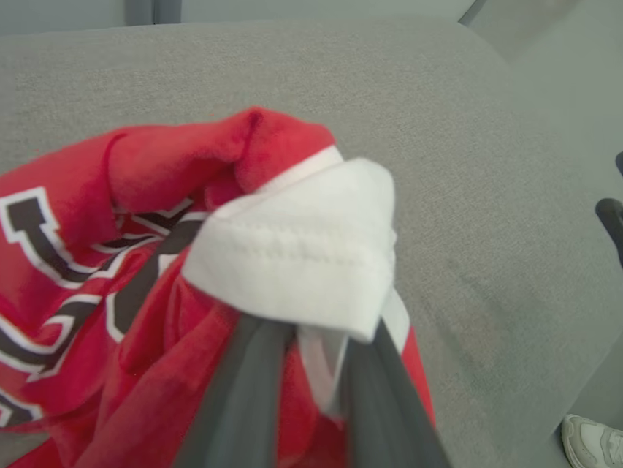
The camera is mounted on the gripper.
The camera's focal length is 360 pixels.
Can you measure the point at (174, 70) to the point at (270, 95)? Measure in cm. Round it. About 8 cm, straight-line.
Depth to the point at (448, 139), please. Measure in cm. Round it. Its depth is about 41 cm.
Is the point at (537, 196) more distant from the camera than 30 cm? yes
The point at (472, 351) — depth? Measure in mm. 299 mm or so.
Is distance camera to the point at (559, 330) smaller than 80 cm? yes
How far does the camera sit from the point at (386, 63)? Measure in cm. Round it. It's about 43 cm away.
